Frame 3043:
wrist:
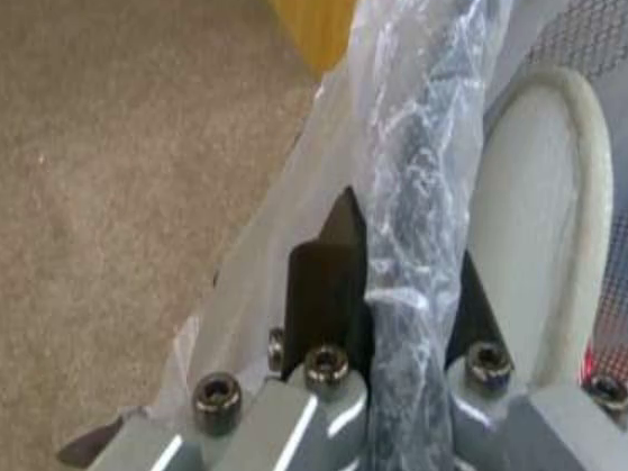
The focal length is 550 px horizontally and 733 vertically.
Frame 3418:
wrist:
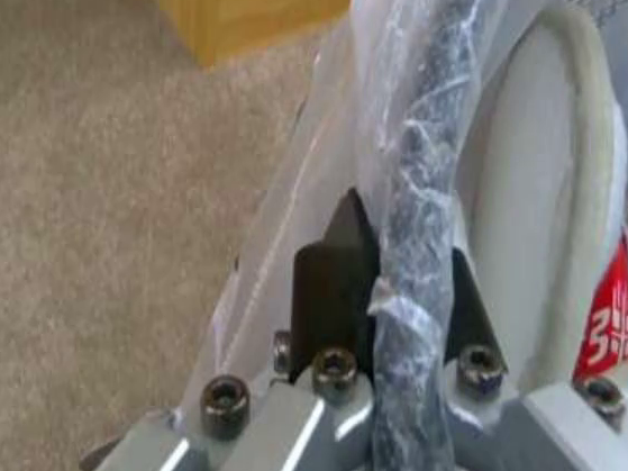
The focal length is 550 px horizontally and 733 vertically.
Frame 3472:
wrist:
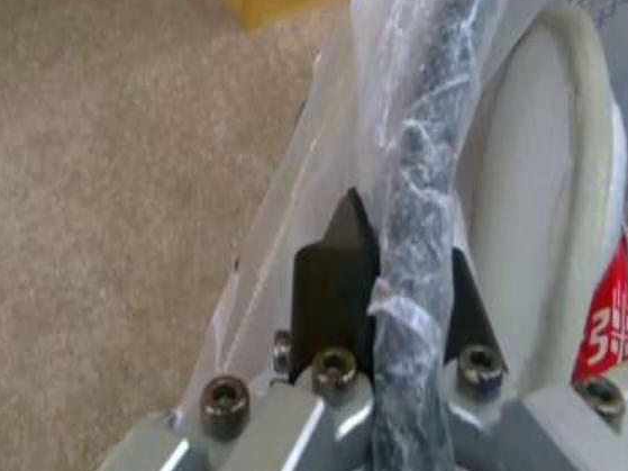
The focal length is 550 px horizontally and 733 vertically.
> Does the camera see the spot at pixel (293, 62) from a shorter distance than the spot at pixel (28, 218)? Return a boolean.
False
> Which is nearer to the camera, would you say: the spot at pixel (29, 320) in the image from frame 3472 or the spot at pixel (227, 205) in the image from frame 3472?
spot at pixel (29, 320) in the image from frame 3472
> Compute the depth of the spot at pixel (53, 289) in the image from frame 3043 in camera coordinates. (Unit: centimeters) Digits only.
45.2
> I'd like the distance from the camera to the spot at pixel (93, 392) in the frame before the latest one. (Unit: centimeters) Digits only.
42.3
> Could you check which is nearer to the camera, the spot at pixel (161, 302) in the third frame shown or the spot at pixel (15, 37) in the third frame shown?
spot at pixel (161, 302) in the third frame shown
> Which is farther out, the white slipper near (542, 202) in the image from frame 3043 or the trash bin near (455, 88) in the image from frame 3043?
white slipper
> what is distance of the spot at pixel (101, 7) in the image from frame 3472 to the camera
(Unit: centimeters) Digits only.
58.2
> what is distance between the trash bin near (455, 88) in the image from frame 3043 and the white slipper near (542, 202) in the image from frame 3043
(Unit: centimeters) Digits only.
5.1
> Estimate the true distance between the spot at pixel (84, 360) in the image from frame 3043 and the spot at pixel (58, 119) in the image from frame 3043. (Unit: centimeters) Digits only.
21.1
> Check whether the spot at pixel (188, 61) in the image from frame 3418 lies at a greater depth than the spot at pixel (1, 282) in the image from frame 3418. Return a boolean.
True
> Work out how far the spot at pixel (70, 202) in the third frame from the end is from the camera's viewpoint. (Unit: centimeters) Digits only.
49.6
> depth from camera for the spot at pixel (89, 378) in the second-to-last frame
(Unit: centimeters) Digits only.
42.7
